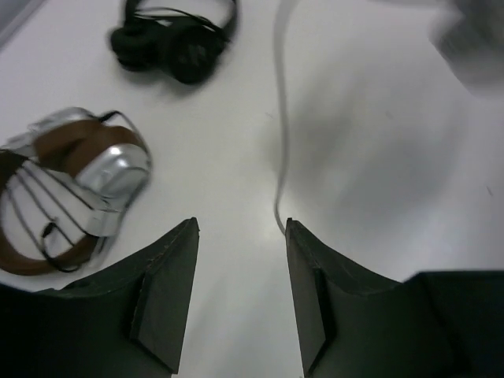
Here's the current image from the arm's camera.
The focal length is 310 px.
<question>How much is the width of the grey padded ear cup seen at (x=134, y=41)? A rough figure will do.</question>
<answer>53 mm</answer>
<question>What is the distance between the camera and the headphones seen at (x=186, y=47)? A rough figure will do.</question>
<answer>338 mm</answer>
